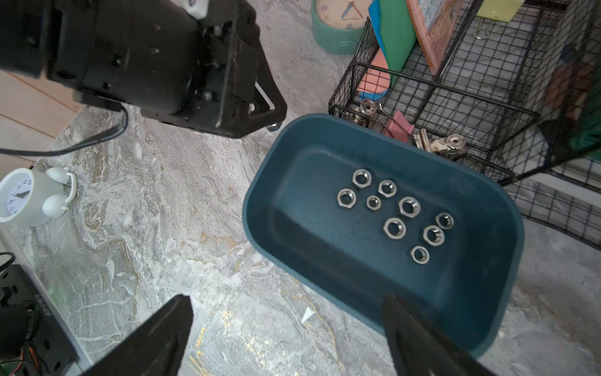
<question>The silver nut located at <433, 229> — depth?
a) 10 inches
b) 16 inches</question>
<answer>a) 10 inches</answer>
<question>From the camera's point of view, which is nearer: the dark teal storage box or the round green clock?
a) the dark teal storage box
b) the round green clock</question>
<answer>a) the dark teal storage box</answer>
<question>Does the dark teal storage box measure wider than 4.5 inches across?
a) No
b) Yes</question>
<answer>b) Yes</answer>
